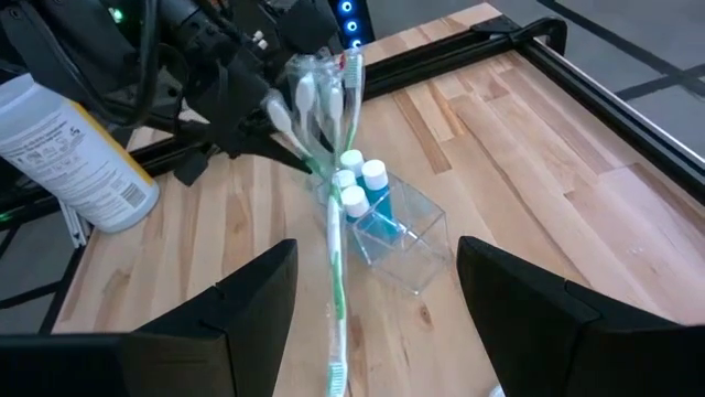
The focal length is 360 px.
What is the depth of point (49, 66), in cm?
20.5
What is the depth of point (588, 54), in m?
1.813
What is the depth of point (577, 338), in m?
0.063
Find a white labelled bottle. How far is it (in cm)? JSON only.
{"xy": [67, 139], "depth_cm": 43.2}
